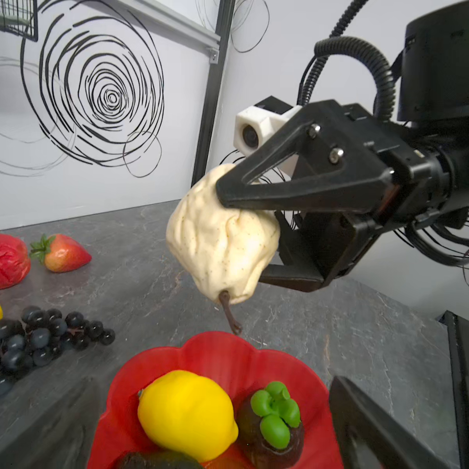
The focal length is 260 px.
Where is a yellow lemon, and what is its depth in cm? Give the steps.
Location: (185, 411)
Edge pixels: (141, 395), (237, 433)
Apparent size = √((237 − 141)² + (433 − 395)²) = 103 px
True size ≈ 8.8 cm
Distance from the camera = focal length × true size / apparent size = 260 × 8.8 / 103 = 22.2 cm
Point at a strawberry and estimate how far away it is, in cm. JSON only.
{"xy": [58, 251], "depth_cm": 39.6}
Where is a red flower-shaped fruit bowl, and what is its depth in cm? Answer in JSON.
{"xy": [217, 355], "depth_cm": 29.6}
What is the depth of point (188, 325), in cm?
37.7
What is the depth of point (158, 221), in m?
0.66
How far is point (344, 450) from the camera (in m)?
0.09
